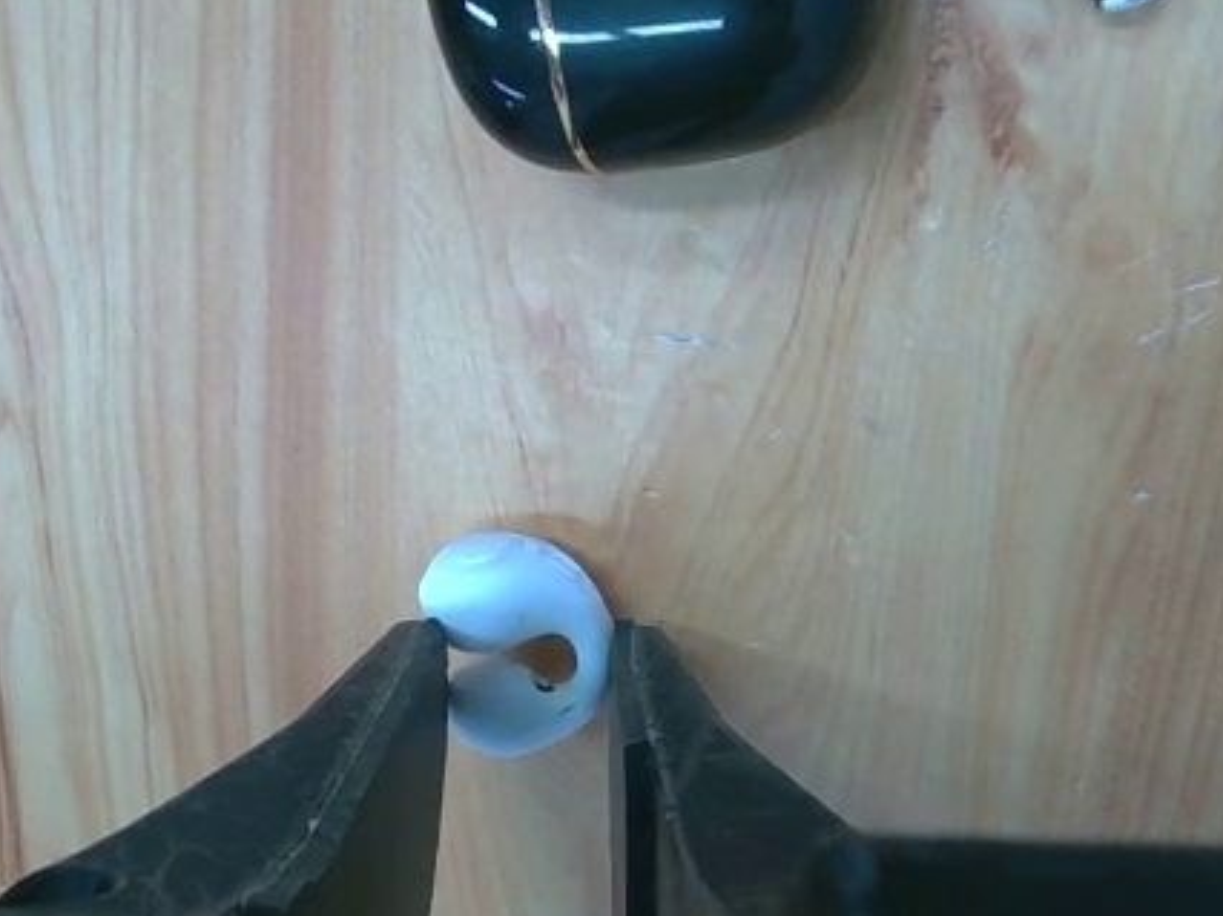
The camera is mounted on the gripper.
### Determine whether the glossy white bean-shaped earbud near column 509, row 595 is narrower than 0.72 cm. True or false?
False.

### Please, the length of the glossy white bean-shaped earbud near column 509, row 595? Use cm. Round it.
3 cm.

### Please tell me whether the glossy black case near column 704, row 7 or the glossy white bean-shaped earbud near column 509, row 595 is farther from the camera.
The glossy white bean-shaped earbud.

